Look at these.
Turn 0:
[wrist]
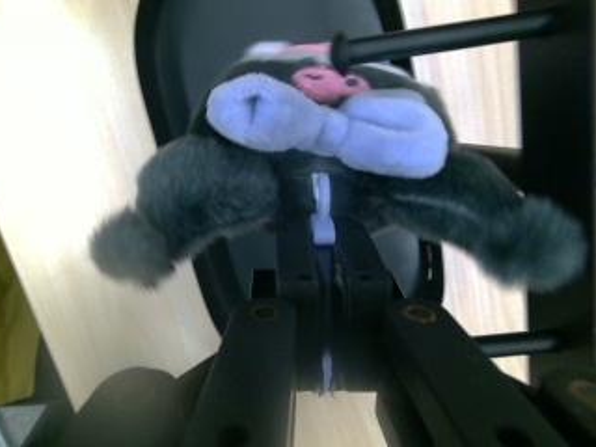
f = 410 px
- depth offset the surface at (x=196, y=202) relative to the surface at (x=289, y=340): 27 millimetres
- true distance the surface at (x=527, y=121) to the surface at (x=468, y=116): 184 millimetres
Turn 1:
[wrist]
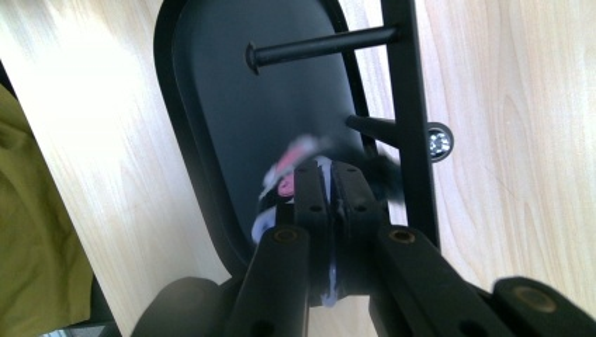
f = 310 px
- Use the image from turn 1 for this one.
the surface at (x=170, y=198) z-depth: 291 millimetres
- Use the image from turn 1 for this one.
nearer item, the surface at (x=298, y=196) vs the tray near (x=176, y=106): The surface at (x=298, y=196)
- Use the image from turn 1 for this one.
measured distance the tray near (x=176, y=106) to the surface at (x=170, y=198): 88 millimetres
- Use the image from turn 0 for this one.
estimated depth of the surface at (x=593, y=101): 73 millimetres
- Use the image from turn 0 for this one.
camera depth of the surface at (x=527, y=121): 91 millimetres
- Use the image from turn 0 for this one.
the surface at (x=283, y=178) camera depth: 101 millimetres
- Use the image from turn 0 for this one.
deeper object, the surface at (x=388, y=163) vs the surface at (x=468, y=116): The surface at (x=468, y=116)
